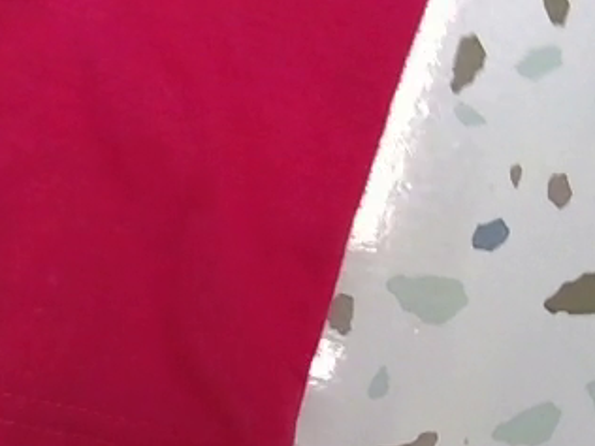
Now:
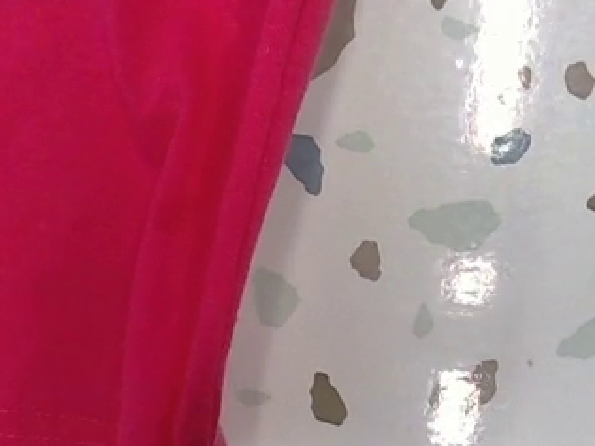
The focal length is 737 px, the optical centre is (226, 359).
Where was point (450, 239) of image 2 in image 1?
[421, 310]
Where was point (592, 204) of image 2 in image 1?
[548, 304]
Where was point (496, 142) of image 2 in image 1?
[478, 227]
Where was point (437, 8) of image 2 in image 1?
[454, 92]
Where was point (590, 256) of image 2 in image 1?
[537, 352]
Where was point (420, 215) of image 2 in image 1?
[399, 280]
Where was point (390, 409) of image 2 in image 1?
out of view
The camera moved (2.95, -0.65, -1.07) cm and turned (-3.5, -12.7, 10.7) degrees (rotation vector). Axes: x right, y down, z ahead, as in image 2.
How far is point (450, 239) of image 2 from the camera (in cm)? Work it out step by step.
In image 1: (421, 310)
Lens distortion: small
Without the rotation = (421, 310) rotated by (3.5, 12.7, -10.7) degrees = (593, 203)
Shift in x = 593 - 450 = 143 px
Pixels from centre = 593 - 226 = 367 px
Depth = (focal length · move right - pixels from centre · move ahead) / shift = (737 · 2.95 - 367 · (-1.07)) / 143 = (2174.15 - (-392.69)) / 143 = 2566.84 / 143 = 17.9 cm
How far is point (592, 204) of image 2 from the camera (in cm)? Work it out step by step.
In image 1: (548, 304)
Lens distortion: small
Without the rotation = (548, 304) rotated by (3.5, 12.7, -10.7) degrees = (747, 164)
Shift in x = 747 - 592 = 155 px
Pixels from centre = 747 - 226 = 521 px
Depth = (focal length · move right - pixels from centre · move ahead) / shift = (737 · 2.95 - 521 · (-1.07)) / 155 = (2174.15 - (-557.47)) / 155 = 2731.62 / 155 = 17.6 cm
